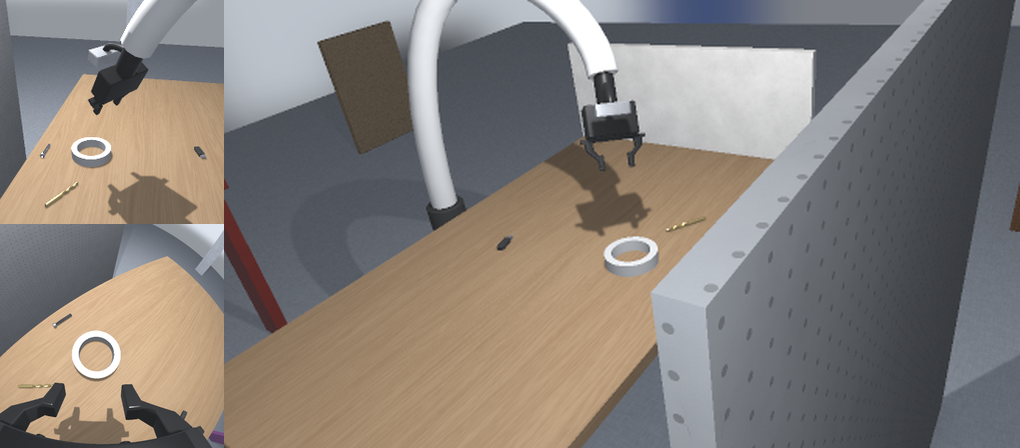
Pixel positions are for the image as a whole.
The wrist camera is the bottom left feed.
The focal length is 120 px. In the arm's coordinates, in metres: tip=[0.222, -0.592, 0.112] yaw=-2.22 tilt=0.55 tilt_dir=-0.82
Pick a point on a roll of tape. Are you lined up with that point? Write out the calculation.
Roll of tape: at (101, 338)
Where the gripper would land: (90, 385)
Gap right in the picture ≈ 0.021 m
Gap up in the picture ≈ 0.104 m
Picture right, in the arm's axes = (cos(yaw), sin(yaw)) = (cos(-2.22), sin(-2.22)) = (-0.605, -0.797)
Picture up, in the arm's axes = (-sin(yaw), cos(yaw)) = (0.797, -0.605)
Move = gap right × picture right + gap up × picture up = 0.021 × (-0.605, -0.797) + 0.104 × (0.797, -0.605) = (0.070, -0.080) m
Goal = tip + move = (0.222, -0.592) + (0.070, -0.080) = (0.292, -0.672) m
Distance to move = √(0.070² + (-0.080)²) = 0.106 m
Lined up (within 0.02 m)? 0.106 ≥ 0.02, so no
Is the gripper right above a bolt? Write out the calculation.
Bolt: at (62, 320)
Where the gripper would land: (90, 385)
Gap right in the picture ≈ -0.076 m
Gap up in the picture ≈ 0.153 m
Picture right, in the arm's axes = (cos(yaw), sin(yaw)) = (cos(-2.22), sin(-2.22)) = (-0.605, -0.797)
Picture up, in the arm's axes = (-sin(yaw), cos(yaw)) = (0.797, -0.605)
Move = gap right × picture right + gap up × picture up = -0.076 × (-0.605, -0.797) + 0.153 × (0.797, -0.605) = (0.168, -0.032) m
Goal = tip + move = (0.222, -0.592) + (0.168, -0.032) = (0.390, -0.624) m
Distance to move = √(0.168² + (-0.032)²) = 0.171 m
Lined up (within 0.02 m)? 0.171 ≥ 0.02, so no
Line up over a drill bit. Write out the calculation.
Drill bit: at (34, 386)
Where the gripper would land: (90, 385)
Gap right in the picture ≈ -0.131 m
Gap up in the picture ≈ -0.011 m
Picture right, in the arm's axes = (cos(yaw), sin(yaw)) = (cos(-2.22), sin(-2.22)) = (-0.605, -0.797)
Picture up, in the arm's axes = (-sin(yaw), cos(yaw)) = (0.797, -0.605)
Move = gap right × picture right + gap up × picture up = -0.131 × (-0.605, -0.797) + (-0.011) × (0.797, -0.605) = (0.070, 0.111) m
Goal = tip + move = (0.222, -0.592) + (0.070, 0.111) = (0.292, -0.481) m
Distance to move = √(0.070² + 0.111²) = 0.131 m
Lined up before moving (within 0.02 m)? 0.131 ≥ 0.02, so no
